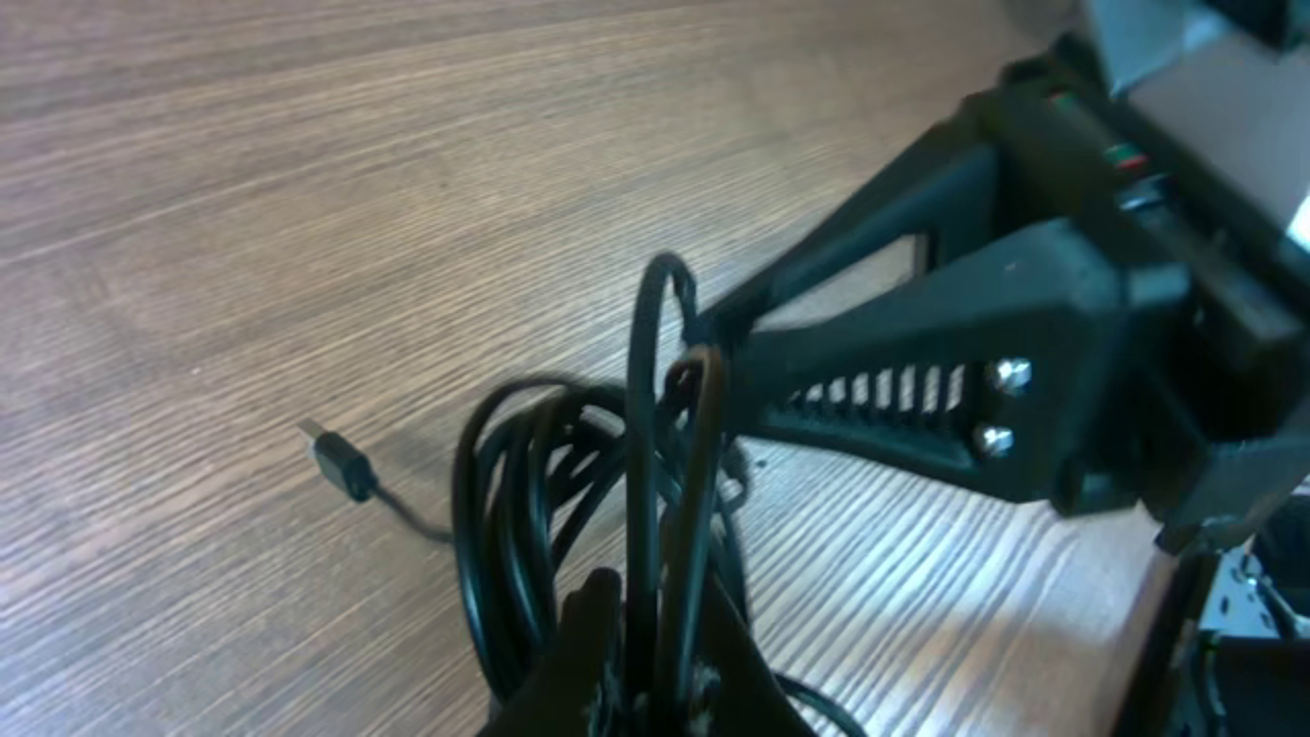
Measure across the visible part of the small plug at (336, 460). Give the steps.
Real size: about 3.4 cm
Opposite edges: (297, 427), (373, 490)
Size in pixels = sqrt((373 - 297)^2 + (490 - 427)^2) = 99 px
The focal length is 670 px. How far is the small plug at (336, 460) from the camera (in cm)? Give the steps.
Depth = focal length * real size / size in pixels = 670 * 3.4 / 99 = 23.0 cm
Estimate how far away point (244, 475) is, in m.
0.218
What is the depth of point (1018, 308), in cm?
11.2
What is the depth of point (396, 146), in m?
0.283
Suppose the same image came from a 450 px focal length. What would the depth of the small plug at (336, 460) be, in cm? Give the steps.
Depth = focal length * real size / size in pixels = 450 * 3.4 / 99 = 15.5 cm
